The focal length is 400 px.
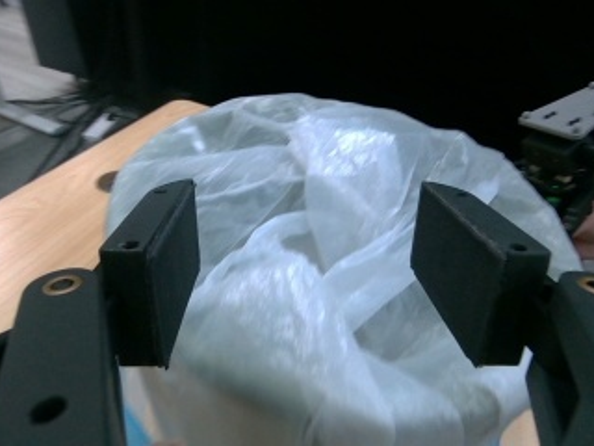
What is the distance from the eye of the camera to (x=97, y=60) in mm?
1652

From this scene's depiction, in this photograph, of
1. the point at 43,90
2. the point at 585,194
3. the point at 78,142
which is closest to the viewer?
the point at 585,194

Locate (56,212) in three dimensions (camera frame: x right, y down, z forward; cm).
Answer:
(-27.4, -1.2, 44.9)

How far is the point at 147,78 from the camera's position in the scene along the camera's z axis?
5.169 ft

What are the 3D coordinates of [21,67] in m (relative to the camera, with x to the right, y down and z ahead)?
(-1.509, -0.849, 2.138)

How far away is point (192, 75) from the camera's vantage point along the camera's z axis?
168.8cm

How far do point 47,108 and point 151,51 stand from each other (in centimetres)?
71.3

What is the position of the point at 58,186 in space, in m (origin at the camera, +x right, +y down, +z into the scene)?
(-0.293, -0.044, 0.482)

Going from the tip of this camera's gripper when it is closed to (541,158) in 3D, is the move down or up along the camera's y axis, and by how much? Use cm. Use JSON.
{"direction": "up", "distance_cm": 5.1}

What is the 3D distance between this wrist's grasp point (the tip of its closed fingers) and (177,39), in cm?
168.7

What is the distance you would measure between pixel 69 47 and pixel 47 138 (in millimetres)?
394

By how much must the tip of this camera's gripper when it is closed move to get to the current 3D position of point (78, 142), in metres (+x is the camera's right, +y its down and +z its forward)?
(-0.935, -0.341, 1.579)

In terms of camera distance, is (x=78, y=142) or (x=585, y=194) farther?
(x=78, y=142)

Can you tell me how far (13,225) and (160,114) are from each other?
0.300 metres

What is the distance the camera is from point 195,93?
5.631 ft

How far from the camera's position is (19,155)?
157.3 cm

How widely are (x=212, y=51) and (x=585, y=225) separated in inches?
56.86

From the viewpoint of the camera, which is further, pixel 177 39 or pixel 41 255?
pixel 177 39

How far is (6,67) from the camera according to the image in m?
2.117

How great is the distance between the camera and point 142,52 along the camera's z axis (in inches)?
59.25

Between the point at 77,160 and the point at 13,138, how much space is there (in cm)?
146.2

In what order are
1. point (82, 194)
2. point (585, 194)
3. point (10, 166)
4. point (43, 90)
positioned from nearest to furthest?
point (585, 194) → point (82, 194) → point (10, 166) → point (43, 90)

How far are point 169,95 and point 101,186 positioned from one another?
1327 mm

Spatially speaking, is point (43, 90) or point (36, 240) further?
point (43, 90)

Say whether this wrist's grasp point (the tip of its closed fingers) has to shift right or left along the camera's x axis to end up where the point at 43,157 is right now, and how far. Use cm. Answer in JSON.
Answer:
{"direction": "left", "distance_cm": 102.5}

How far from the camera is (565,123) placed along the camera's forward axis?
32.6 centimetres

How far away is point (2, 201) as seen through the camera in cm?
45.2
